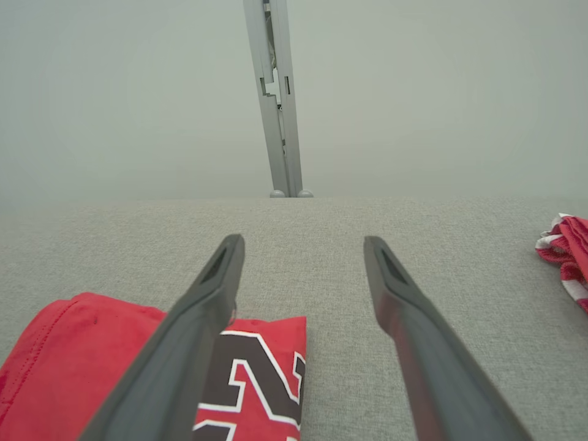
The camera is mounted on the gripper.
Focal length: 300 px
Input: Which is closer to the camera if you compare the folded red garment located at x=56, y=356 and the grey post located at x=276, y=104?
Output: The folded red garment
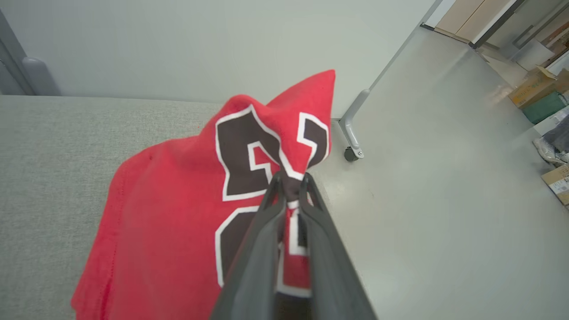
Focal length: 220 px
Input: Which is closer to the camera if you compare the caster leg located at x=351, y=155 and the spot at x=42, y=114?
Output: The spot at x=42, y=114
